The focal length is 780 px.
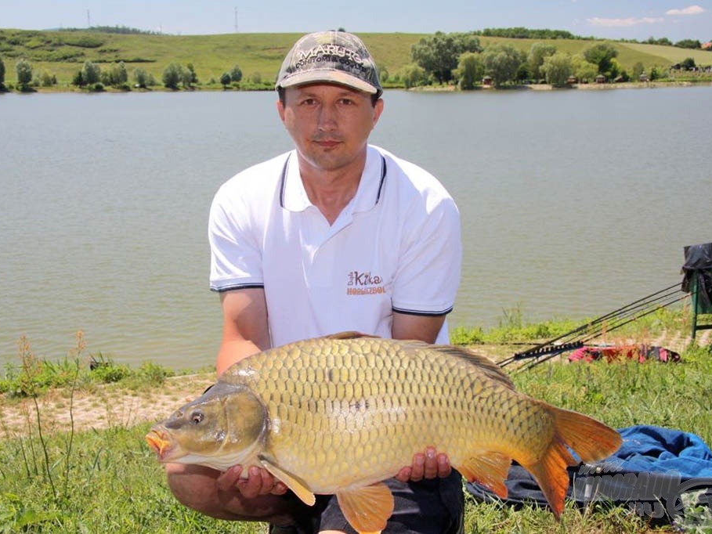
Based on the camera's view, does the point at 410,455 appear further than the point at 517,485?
No

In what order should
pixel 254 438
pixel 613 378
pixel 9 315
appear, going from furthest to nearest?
pixel 9 315 > pixel 613 378 > pixel 254 438

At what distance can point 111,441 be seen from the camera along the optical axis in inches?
166

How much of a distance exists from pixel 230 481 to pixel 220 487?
163 millimetres

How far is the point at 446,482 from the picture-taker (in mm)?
2267

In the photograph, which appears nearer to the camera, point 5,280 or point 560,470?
point 560,470

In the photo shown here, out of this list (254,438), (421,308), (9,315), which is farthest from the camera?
(9,315)

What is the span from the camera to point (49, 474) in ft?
9.14

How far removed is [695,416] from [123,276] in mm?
8568

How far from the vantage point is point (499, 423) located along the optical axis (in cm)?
202

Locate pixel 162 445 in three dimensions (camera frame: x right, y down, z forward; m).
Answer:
(-0.47, 0.44, 1.90)

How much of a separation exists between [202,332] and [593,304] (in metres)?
4.72

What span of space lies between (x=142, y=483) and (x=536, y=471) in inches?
62.6

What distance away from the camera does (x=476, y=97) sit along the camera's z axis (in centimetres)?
6066

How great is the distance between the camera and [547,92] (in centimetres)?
6710

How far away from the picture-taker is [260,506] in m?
2.36

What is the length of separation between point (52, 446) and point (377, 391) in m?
2.75

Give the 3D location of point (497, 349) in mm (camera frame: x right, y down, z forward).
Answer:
(1276, 744, 7057)

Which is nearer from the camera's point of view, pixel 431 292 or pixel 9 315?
pixel 431 292

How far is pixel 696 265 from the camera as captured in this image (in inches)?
248

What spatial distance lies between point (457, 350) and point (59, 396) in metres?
4.73

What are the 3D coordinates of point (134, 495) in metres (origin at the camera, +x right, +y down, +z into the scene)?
(-0.80, 0.82, 2.81)

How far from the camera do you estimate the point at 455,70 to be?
76.6 m
